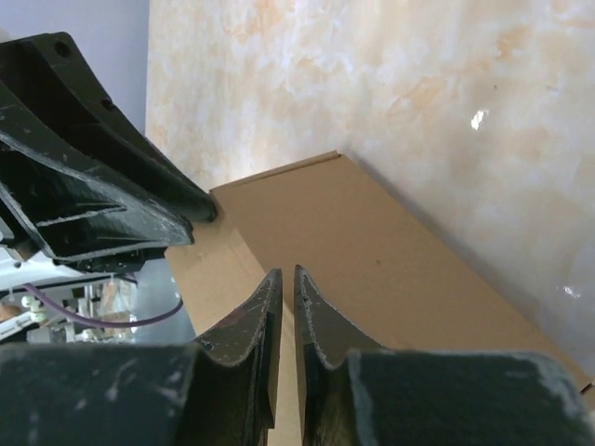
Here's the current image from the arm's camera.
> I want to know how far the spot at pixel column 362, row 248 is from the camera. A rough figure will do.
about 183mm
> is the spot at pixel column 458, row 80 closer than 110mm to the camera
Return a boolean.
false
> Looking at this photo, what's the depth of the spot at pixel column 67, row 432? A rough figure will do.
about 29mm
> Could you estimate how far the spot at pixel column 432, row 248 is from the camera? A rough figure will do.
about 189mm
